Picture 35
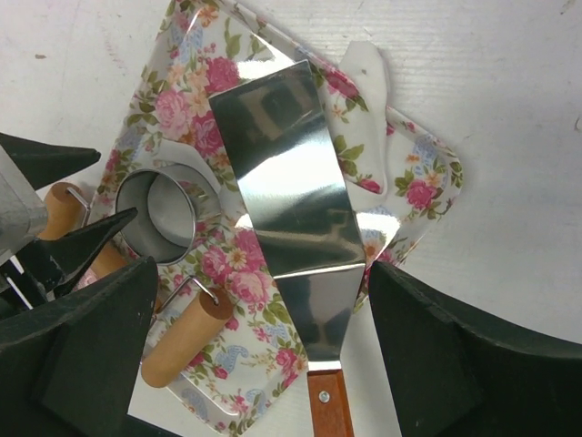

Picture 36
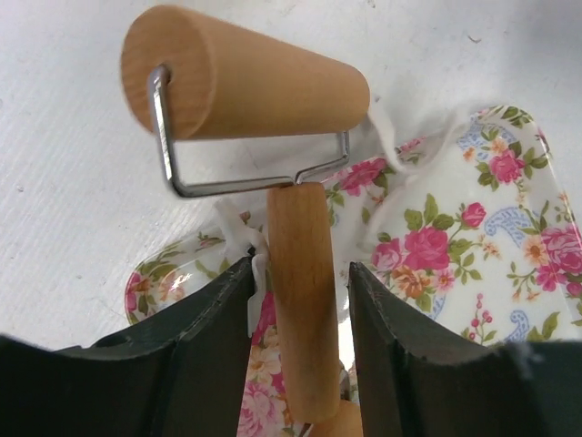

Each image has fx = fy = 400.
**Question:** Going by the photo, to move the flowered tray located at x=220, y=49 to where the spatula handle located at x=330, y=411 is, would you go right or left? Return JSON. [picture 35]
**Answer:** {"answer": "right"}

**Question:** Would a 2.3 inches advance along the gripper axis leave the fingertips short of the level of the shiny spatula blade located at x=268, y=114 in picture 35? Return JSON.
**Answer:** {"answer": true}

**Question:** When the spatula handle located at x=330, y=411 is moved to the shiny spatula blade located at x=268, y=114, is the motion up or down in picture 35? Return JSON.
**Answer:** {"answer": "up"}

